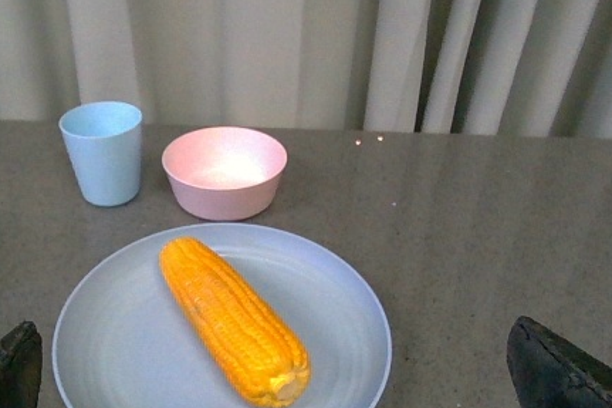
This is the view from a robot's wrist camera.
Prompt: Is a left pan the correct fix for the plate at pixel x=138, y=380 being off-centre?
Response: yes

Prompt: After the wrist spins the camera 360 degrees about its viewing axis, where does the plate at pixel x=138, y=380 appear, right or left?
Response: left

